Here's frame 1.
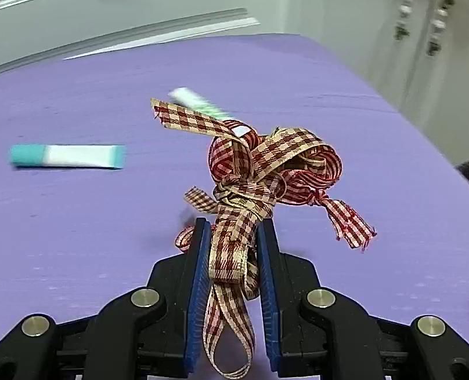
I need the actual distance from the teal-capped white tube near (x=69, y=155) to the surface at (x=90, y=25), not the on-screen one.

518mm

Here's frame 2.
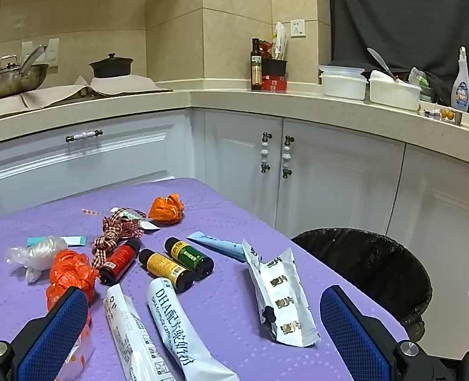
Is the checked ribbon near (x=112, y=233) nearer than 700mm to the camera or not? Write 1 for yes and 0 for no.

1

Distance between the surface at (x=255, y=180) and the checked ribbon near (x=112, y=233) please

608mm

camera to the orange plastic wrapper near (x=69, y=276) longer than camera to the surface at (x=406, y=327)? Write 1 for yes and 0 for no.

0

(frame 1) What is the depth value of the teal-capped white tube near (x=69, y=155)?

244mm

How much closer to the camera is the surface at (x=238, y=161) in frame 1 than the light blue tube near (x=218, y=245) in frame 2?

198mm

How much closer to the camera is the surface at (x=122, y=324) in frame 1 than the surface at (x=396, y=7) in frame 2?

812mm

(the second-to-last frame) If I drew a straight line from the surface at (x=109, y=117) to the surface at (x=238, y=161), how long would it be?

193mm

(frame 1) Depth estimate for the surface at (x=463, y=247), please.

207mm

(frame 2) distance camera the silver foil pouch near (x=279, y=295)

261mm

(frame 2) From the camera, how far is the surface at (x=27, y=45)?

855mm

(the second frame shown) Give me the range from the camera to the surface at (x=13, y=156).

619mm

